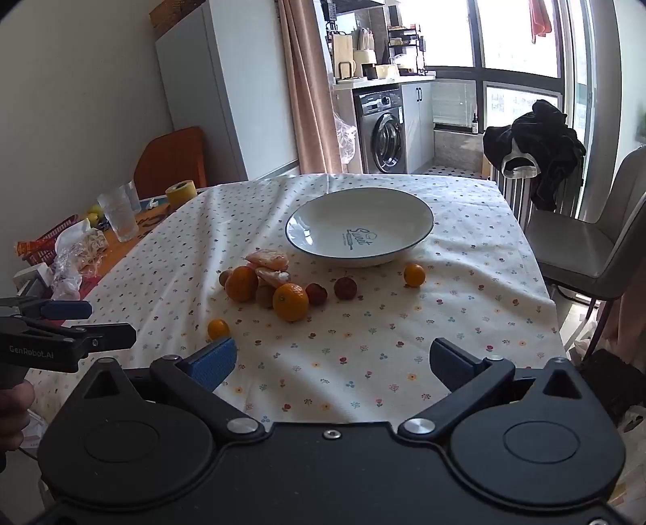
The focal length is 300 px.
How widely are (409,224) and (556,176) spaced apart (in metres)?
0.90

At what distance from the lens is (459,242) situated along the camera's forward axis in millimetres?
378

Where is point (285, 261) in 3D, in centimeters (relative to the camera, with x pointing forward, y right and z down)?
(33.1, -5.1, -0.5)

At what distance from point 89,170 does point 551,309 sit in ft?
5.18

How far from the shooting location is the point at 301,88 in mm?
1179

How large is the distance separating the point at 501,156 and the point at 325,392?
3.876 ft

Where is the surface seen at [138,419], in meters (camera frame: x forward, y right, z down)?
(0.050, -0.043, 0.034)

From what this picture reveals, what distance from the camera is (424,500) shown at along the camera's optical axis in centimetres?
3.5

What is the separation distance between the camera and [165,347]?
296mm

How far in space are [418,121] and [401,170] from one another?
1.689ft

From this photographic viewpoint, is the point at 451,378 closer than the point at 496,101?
Yes

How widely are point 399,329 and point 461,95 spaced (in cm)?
277.8

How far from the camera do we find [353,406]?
221 mm

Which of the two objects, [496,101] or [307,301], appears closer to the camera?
[307,301]

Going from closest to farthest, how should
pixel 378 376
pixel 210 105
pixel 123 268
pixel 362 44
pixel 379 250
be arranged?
pixel 378 376, pixel 379 250, pixel 123 268, pixel 210 105, pixel 362 44

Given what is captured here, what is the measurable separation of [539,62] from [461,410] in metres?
2.82

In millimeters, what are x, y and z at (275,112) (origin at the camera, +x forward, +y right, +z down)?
(1166, -241, -664)

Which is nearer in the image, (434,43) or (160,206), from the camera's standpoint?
(160,206)

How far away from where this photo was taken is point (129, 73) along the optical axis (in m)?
0.96

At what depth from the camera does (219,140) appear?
1.11m

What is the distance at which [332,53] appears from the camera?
143.7 centimetres

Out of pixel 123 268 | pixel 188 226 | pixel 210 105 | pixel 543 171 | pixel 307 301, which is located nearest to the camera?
pixel 307 301

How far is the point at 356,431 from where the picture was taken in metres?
0.06
